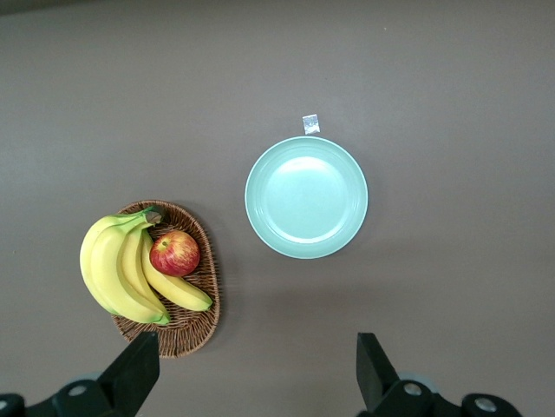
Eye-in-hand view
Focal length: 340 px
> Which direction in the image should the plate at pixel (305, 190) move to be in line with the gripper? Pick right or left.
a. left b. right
a
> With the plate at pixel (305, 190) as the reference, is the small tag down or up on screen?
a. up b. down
a
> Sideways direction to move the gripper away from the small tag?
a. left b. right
a
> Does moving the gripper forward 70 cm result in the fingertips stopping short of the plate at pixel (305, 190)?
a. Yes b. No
b
